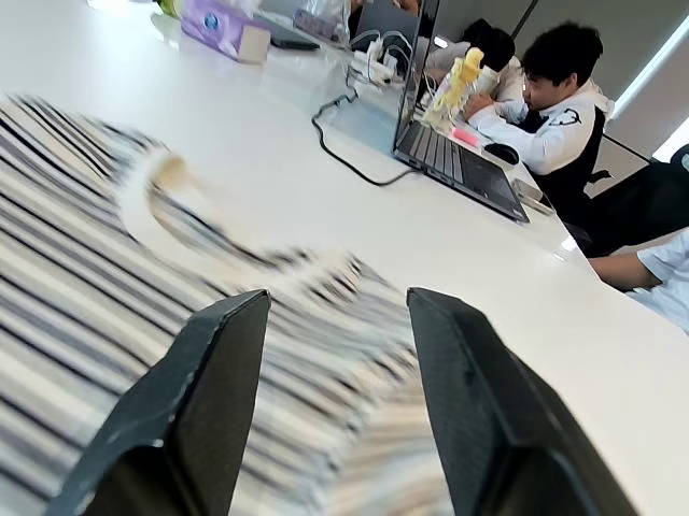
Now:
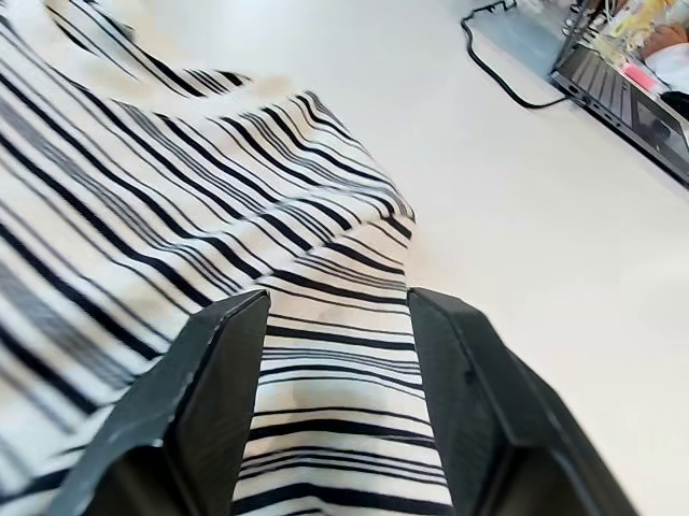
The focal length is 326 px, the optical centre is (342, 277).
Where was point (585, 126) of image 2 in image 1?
[428, 190]
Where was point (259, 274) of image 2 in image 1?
hidden
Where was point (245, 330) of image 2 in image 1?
on the gripper
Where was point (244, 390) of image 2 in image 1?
on the gripper
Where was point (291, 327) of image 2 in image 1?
hidden
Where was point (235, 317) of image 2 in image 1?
on the gripper
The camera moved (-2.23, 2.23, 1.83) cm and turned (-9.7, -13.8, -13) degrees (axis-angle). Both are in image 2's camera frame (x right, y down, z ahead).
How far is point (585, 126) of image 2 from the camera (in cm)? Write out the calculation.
Match in image 1: (428, 190)
Lens distortion: small
Without the rotation = (428, 190) rotated by (9.7, 13.8, 13) degrees = (556, 150)
Parallax in x = 556 - 585 = -29 px
Pixels from centre = 556 - 342 = 214 px
Depth = (focal length · move right - pixels from centre · move ahead) / parallax = (326 · (-2.23) - 214 · 1.83) / (-29) = (-726.98 - 391.62) / (-29) = -1118.6 / (-29) = 38.6 cm
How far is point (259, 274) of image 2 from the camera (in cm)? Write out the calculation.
Match in image 1: hidden, so can't triangulate
Estimated depth ≈ 12.9 cm
